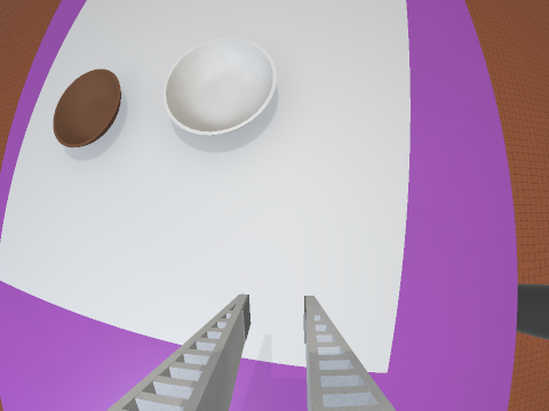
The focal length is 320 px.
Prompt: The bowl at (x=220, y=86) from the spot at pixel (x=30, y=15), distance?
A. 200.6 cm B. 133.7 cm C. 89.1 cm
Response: A. 200.6 cm

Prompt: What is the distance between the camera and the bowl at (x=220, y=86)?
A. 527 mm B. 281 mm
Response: B. 281 mm

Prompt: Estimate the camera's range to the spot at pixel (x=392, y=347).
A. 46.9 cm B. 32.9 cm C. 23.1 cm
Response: C. 23.1 cm

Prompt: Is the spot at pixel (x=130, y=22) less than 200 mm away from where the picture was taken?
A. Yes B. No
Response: B. No

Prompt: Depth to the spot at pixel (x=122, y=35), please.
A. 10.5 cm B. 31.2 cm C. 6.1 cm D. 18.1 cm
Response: B. 31.2 cm

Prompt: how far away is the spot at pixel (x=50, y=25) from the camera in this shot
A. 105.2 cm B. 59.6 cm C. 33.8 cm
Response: C. 33.8 cm

